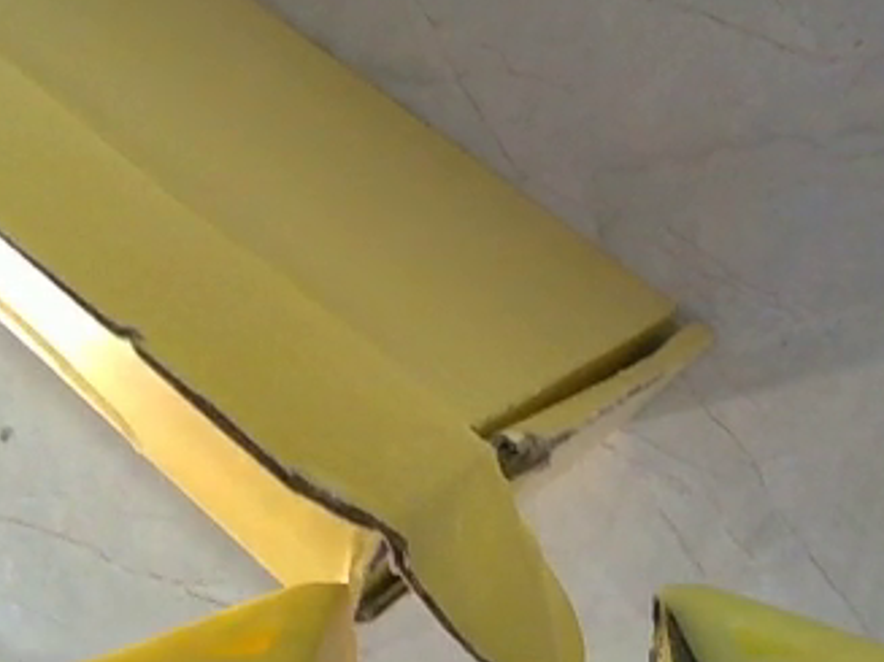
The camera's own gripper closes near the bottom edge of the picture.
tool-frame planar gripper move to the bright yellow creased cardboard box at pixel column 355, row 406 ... left: 1.5 cm and up: 0.7 cm
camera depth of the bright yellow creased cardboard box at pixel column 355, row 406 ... 11.2 cm
